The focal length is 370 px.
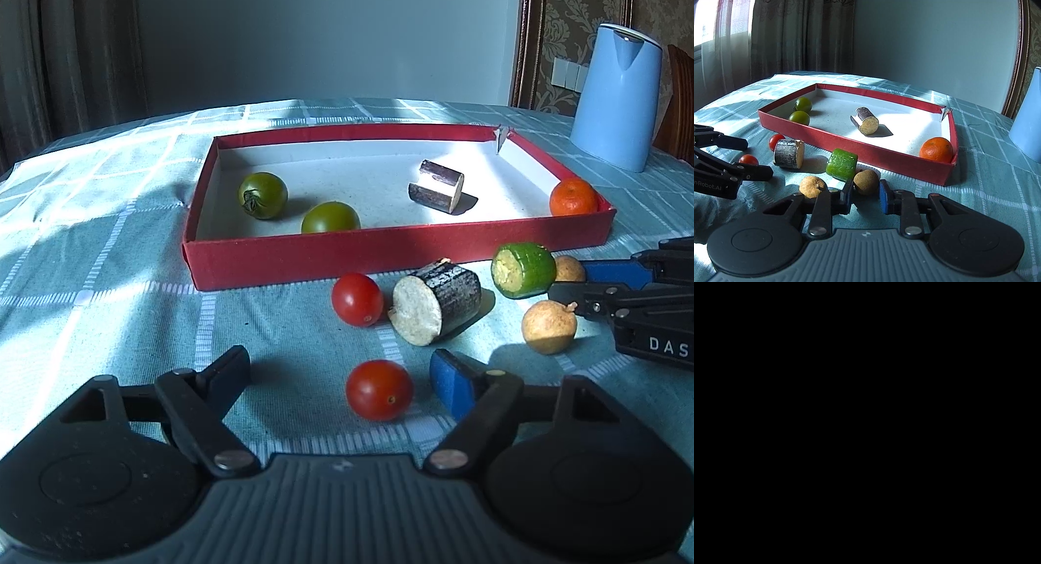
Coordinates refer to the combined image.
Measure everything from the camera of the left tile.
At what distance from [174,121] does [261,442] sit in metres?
0.530

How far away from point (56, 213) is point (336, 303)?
0.988ft

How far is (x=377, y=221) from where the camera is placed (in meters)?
0.262

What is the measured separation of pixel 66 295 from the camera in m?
0.188

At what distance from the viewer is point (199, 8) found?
2.907 feet

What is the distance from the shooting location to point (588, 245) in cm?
24.3

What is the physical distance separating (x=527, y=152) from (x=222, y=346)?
34.5 cm

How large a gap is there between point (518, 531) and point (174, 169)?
0.385m

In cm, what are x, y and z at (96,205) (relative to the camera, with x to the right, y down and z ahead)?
(-23.2, -6.8, 27.9)

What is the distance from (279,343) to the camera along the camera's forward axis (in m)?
0.175

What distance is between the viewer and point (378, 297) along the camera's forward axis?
179 millimetres

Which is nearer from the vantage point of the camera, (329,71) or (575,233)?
(575,233)

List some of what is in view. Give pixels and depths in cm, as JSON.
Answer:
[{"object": "blue kettle", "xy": [621, 96], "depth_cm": 40.0}, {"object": "teal checked cloth", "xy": [82, 259], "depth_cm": 21.8}, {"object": "orange", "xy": [573, 198], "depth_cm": 24.5}, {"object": "red shallow box", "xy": [392, 250], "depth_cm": 20.5}]

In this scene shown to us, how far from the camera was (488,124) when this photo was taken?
1.694ft

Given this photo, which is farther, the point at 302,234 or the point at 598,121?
the point at 598,121

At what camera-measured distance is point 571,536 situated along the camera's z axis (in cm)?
3.8

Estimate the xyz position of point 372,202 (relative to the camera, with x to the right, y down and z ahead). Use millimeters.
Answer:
(20, -62, 284)

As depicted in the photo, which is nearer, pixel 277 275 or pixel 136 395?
pixel 136 395
